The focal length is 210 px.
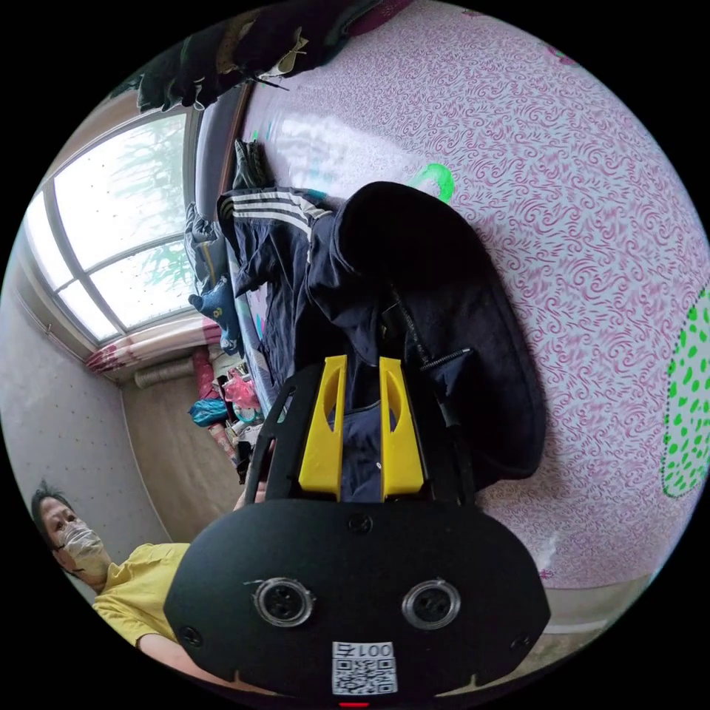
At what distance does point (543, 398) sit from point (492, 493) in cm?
10.6

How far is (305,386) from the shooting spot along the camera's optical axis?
3.75 inches

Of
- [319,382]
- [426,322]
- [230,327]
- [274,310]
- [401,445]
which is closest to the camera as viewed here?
[401,445]

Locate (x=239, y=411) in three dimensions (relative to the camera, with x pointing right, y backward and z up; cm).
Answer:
(-120.8, -187.4, -49.8)

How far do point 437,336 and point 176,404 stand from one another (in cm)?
368.9

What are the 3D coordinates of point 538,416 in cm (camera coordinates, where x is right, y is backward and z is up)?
(11.1, -9.8, -3.4)

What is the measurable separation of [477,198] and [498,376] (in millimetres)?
113

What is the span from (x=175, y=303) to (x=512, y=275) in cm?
310.8

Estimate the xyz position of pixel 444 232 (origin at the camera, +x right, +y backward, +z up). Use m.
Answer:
(0.053, -0.109, 0.080)

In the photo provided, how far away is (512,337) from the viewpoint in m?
0.103

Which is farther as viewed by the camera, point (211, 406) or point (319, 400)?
point (211, 406)

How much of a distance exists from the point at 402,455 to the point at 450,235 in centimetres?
12.5

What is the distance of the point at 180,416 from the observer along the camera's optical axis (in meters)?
2.397

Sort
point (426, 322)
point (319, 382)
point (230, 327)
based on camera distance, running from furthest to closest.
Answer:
point (230, 327) > point (426, 322) > point (319, 382)

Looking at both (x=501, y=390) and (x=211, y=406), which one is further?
(x=211, y=406)

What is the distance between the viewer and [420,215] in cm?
10.4

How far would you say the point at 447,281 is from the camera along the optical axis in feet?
0.408

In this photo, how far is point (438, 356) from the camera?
0.142m

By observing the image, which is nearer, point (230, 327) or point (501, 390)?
point (501, 390)

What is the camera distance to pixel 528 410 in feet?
0.334

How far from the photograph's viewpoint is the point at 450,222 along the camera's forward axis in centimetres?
10.4

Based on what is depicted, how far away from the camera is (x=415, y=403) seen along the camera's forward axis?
87 mm

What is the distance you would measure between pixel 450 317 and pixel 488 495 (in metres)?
0.162
